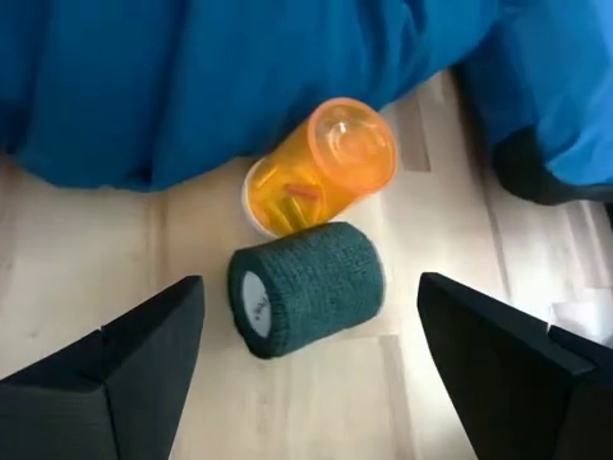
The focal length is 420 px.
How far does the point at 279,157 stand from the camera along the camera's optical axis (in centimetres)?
16.8

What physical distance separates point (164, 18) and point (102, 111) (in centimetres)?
3.3

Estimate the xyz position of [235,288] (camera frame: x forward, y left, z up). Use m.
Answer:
(0.175, 0.030, -0.025)

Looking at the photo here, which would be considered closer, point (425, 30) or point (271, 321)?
point (271, 321)

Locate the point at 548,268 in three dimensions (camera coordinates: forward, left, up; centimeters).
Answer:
(29.3, -16.6, -2.7)

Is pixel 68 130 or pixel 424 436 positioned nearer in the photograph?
pixel 68 130

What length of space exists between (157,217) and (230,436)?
97 mm

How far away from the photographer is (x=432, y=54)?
7.76 inches

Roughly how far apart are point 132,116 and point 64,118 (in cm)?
1.9

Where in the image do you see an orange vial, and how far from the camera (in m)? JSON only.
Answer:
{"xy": [323, 164], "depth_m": 0.148}

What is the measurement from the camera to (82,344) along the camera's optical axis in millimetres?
66

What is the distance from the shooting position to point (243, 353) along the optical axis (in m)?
0.18

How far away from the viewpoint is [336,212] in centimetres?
17.0

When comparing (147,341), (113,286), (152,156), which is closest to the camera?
(147,341)

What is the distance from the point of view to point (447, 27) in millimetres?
196

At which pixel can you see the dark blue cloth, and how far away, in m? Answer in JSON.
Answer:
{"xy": [170, 76], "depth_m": 0.125}

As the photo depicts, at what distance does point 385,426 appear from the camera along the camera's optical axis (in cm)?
20.3

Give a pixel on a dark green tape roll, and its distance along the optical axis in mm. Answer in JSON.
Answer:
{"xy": [304, 304], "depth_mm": 149}

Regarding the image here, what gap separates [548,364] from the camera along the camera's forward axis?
65 mm

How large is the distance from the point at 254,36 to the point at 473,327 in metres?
0.11
